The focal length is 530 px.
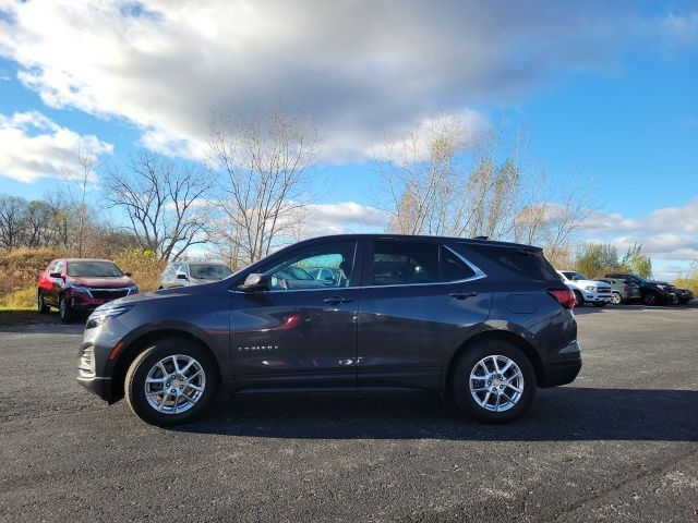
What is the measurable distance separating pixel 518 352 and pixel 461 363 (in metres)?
0.57

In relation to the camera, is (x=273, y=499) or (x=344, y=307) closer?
(x=273, y=499)

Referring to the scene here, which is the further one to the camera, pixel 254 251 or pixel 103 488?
pixel 254 251

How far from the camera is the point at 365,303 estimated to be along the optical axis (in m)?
4.93

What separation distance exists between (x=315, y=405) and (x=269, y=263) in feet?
5.29

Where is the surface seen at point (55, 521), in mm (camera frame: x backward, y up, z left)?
(-3012, -1472, 1663)

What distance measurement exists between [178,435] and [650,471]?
3.71 m

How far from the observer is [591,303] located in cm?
2733

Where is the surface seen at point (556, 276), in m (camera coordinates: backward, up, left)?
(-5.45, -0.15, -2.13)

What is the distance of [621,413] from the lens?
5.44 metres

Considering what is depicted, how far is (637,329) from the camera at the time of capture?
1452cm

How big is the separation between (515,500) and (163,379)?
306 cm

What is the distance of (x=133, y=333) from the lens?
4738 mm

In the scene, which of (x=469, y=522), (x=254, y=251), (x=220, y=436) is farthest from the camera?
(x=254, y=251)

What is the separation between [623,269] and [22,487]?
2014 inches

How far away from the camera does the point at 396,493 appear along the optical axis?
3441 millimetres

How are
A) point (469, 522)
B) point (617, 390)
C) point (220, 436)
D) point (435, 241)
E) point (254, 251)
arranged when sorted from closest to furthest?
point (469, 522) → point (220, 436) → point (435, 241) → point (617, 390) → point (254, 251)

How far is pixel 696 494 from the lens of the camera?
11.5 feet

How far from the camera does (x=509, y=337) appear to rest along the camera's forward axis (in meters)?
5.17

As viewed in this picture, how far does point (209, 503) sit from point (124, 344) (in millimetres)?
2018

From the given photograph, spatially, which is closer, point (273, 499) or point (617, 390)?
point (273, 499)

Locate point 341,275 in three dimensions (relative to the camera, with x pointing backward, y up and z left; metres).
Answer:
(-5.11, -0.13, 0.07)

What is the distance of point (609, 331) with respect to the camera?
13.9 meters
